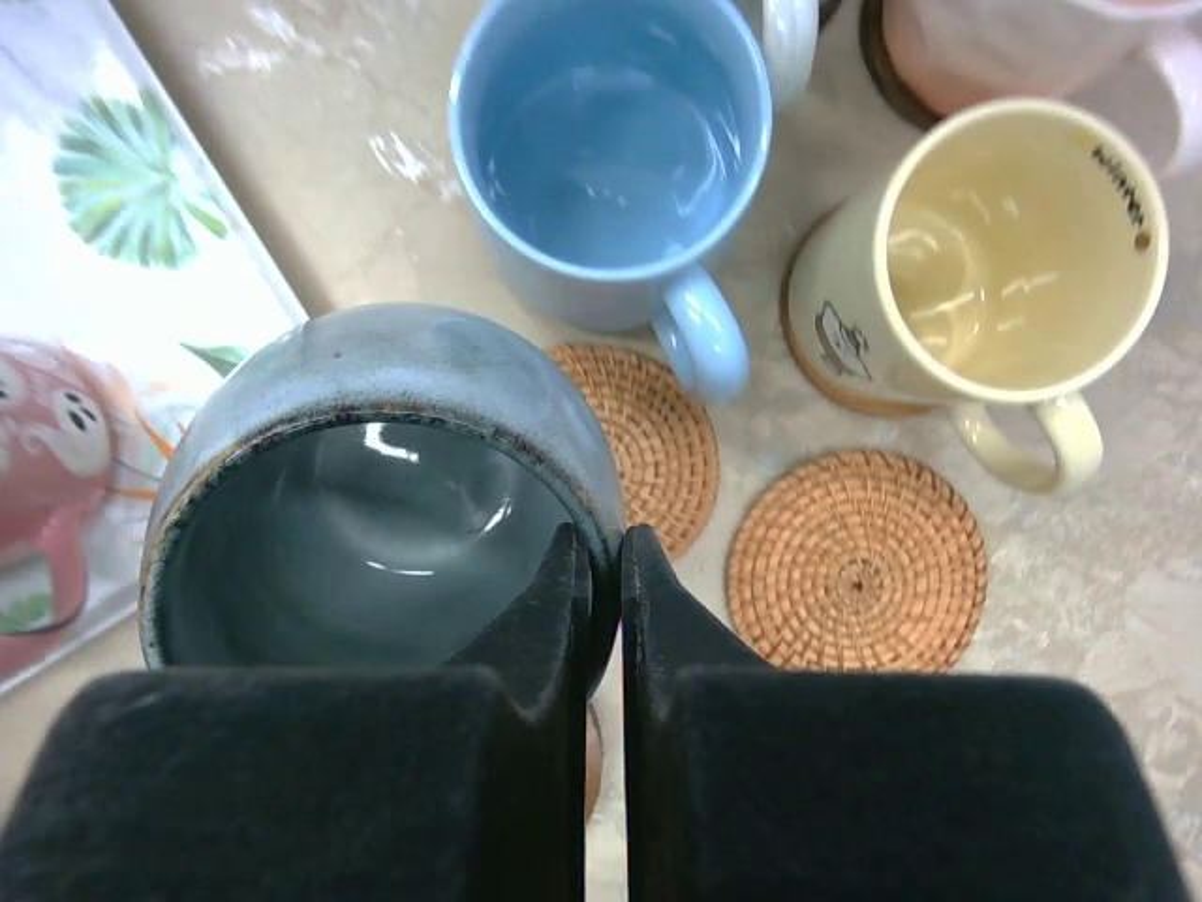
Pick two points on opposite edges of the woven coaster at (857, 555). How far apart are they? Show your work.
Real size ≈ 10.6 cm
Edge pixels: (727, 560), (985, 560)
Size in the image = 985 - 727 = 258 px
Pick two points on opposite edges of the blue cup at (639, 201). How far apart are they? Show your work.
Real size ≈ 7.8 cm
Edge pixels: (470, 201), (750, 201)
Size in the image = 750 - 470 = 280 px
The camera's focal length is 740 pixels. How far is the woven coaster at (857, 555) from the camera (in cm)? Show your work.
Distance from the camera = focal length * real size / size in the image = 740 * 10.6 / 258 = 30.4 cm
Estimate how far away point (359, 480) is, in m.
0.183
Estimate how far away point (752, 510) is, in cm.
30.0
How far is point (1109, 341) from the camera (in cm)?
20.2
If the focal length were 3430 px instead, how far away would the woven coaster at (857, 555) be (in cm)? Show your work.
Distance from the camera = focal length * real size / size in the image = 3430 * 10.6 / 258 = 140.9 cm
